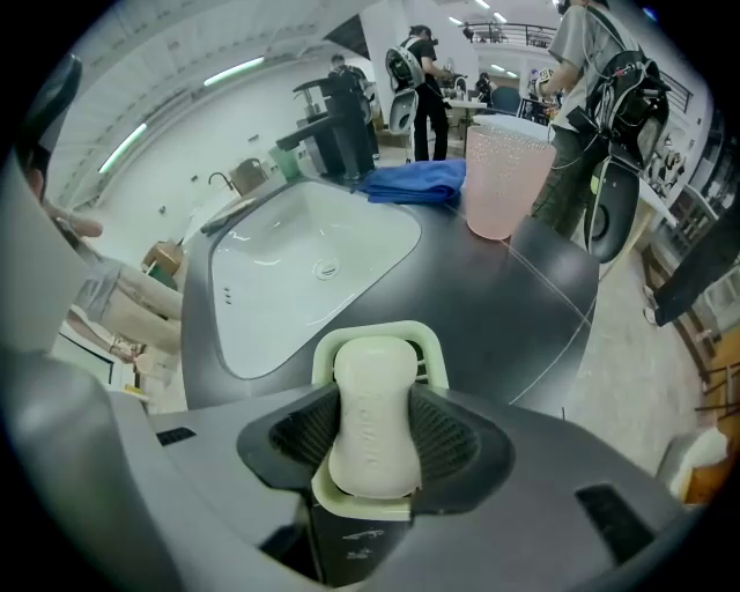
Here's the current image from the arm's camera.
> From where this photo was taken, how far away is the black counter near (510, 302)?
It's 13.1 cm away.
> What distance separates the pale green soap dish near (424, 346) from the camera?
It's about 11.0 cm away.
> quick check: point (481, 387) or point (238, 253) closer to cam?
It looks like point (481, 387) is nearer.
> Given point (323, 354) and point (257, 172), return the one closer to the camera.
That would be point (323, 354).
